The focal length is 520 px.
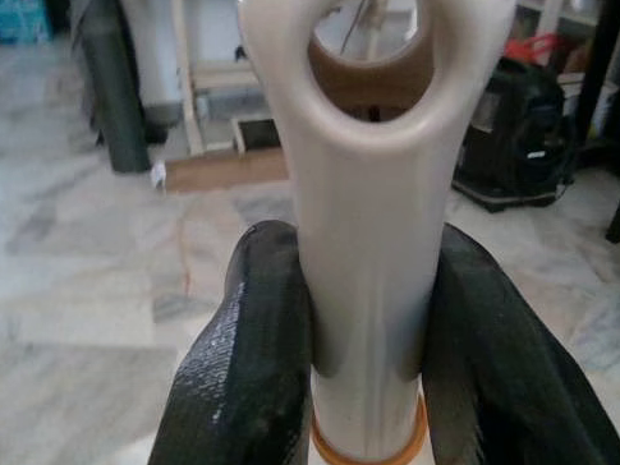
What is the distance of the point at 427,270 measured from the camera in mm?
73

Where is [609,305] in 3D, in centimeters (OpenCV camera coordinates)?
(70.6, 17.3, 120.5)

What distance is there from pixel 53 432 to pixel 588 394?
1.066 m

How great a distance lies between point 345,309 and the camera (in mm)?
77

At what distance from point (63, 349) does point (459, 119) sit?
1.195 metres

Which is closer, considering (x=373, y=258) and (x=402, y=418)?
(x=373, y=258)

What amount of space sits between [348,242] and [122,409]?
1.036 metres

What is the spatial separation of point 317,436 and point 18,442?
3.378ft

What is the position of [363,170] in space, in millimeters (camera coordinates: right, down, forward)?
(7, -7, 62)

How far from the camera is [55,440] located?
93.9cm

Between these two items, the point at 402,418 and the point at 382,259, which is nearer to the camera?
the point at 382,259

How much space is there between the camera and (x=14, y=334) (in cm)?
114.1

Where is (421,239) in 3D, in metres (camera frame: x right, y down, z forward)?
(0.015, 0.001, 0.069)

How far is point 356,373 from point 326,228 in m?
0.030

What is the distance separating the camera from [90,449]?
0.925 metres

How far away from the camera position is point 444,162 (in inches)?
2.68

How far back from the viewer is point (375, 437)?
0.101 meters

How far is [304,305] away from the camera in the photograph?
7.7cm

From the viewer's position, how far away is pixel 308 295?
7.9cm
